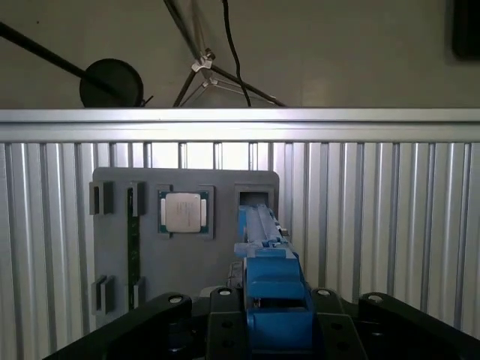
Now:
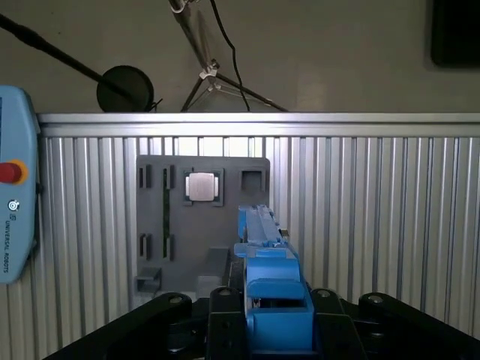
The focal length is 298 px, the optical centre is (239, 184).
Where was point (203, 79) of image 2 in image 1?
[196, 71]
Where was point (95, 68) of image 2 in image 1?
[77, 62]
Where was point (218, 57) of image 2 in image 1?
[215, 48]
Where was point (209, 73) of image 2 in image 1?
[203, 65]
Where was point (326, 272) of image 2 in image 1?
hidden
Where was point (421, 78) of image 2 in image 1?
[440, 72]
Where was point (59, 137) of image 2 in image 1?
out of view
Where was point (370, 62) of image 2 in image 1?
[384, 55]
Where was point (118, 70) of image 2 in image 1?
[104, 64]
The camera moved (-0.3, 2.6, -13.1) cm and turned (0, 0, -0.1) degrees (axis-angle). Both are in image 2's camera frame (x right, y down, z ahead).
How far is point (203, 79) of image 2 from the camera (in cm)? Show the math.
Same point in image 1: (196, 71)
Lens distortion: small
Without the rotation = (196, 71) rotated by (0, 0, 0.1) degrees = (196, 71)
Shift in y = 71 - 79 = -8 px, too small to triangulate
Depth by eye ≈ 93.9 cm
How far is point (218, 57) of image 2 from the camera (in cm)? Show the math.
Same point in image 1: (215, 48)
Lens distortion: small
Without the rotation = (215, 48) rotated by (0, 0, 0.1) degrees = (215, 48)
Shift in y = 48 - 57 = -9 px, too small to triangulate
Depth by eye ≈ 128.2 cm
